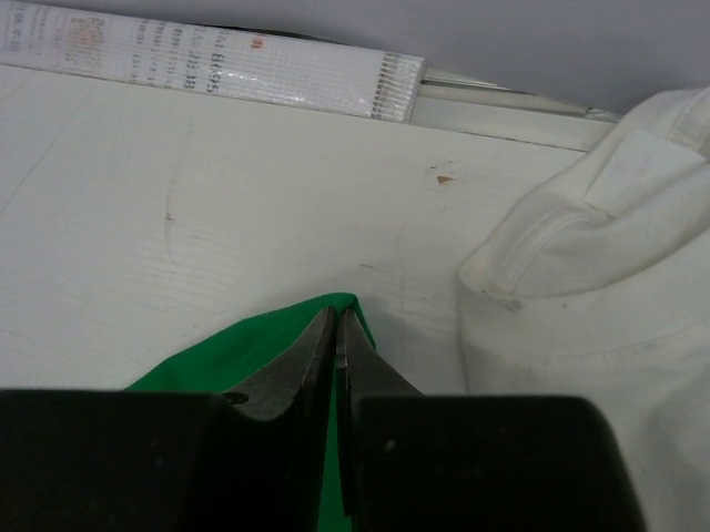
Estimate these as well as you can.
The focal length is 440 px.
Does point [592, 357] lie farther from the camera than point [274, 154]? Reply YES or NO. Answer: NO
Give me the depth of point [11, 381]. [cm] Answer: 22.6
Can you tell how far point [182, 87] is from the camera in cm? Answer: 24.2
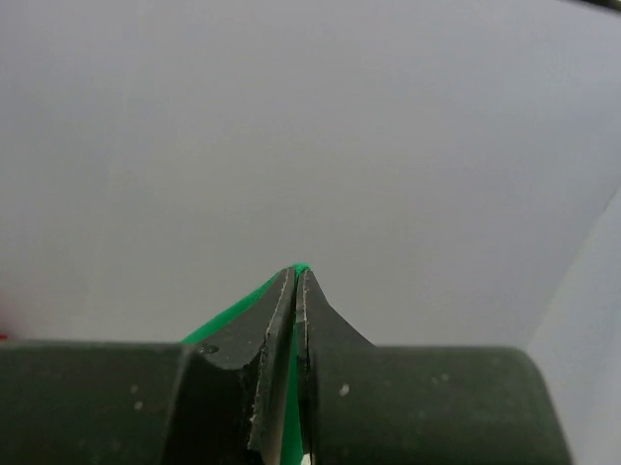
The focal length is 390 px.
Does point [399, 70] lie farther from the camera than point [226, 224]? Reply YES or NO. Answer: NO
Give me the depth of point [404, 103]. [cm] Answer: 63.1
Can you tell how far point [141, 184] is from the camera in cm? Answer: 74.5
